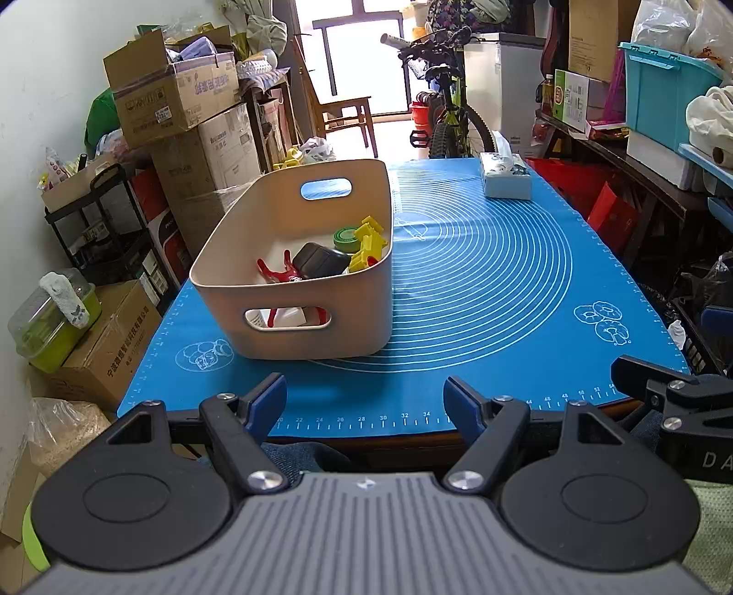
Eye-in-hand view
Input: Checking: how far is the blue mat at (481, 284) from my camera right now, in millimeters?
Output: 413 mm
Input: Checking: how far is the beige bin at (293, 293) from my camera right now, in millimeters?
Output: 276 mm
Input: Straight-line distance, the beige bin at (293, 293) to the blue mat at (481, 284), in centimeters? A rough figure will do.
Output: 25 cm
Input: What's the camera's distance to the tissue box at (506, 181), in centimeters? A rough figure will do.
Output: 56 cm
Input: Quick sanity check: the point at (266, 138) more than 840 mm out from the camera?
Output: Yes
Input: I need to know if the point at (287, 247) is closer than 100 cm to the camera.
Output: Yes
